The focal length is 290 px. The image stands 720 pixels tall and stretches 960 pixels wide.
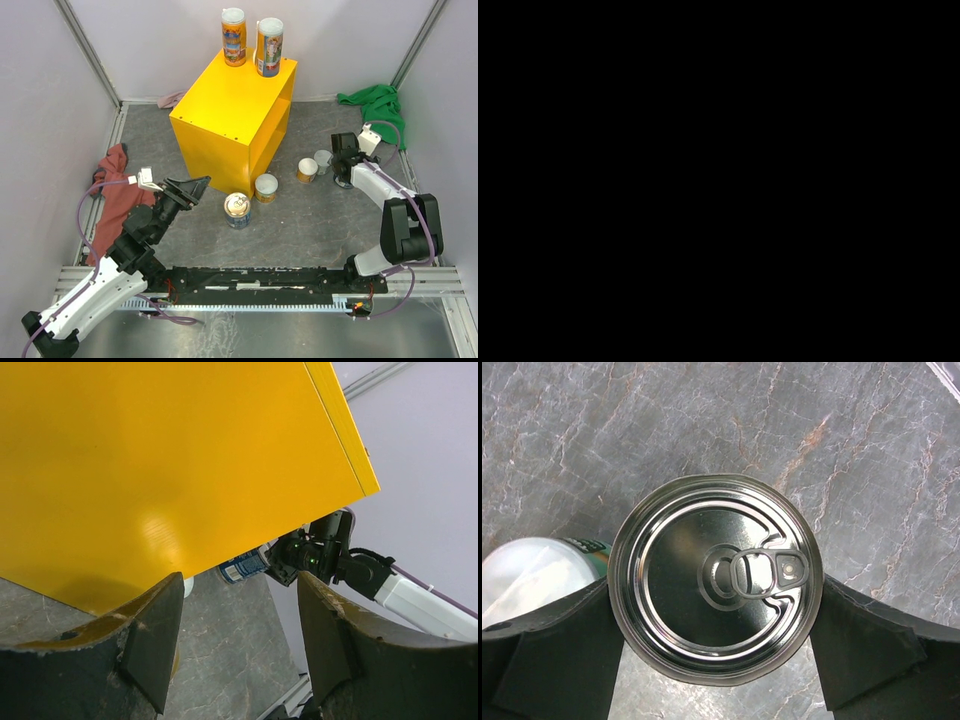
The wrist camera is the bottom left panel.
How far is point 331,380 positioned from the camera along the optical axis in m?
0.165

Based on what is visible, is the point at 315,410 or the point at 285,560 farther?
the point at 285,560

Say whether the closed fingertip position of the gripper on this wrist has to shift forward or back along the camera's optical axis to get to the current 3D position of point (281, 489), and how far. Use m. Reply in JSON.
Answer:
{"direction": "forward", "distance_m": 0.073}

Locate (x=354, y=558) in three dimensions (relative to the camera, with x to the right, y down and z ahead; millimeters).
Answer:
(177, 29, 464)

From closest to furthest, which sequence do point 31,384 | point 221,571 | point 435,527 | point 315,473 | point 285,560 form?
1. point 31,384
2. point 315,473
3. point 285,560
4. point 221,571
5. point 435,527

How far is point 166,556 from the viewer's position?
10.83 inches

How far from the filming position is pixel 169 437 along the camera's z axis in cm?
18.4

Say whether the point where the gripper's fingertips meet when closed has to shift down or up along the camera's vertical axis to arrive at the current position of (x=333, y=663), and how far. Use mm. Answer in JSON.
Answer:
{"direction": "down", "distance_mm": 20}

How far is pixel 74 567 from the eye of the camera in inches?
11.07

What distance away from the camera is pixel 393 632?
0.075 meters

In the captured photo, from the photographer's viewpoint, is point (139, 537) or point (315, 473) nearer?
point (315, 473)

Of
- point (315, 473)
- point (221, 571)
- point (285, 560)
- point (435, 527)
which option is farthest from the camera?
point (435, 527)

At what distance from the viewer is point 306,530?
0.576m

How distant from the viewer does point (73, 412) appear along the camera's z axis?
168 mm

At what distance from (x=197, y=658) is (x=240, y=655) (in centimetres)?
13.7

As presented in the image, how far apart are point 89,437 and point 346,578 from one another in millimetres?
403

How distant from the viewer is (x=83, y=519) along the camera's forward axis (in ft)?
0.769

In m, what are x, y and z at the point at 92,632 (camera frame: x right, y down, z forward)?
(-0.039, 0.024, 0.075)

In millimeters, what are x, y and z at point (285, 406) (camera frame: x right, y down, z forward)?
(25, -80, 174)

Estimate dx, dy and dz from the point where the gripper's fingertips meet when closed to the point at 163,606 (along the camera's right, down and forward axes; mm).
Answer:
(-27, 5, -42)

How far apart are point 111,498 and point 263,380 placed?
0.452ft

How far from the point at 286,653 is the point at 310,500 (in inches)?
25.96

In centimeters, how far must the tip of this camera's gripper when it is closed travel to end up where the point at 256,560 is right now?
44.4

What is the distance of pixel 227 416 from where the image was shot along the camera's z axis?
17.6 cm

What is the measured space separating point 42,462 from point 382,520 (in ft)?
2.618

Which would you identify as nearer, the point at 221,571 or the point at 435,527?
the point at 221,571

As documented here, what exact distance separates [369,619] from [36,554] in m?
0.287
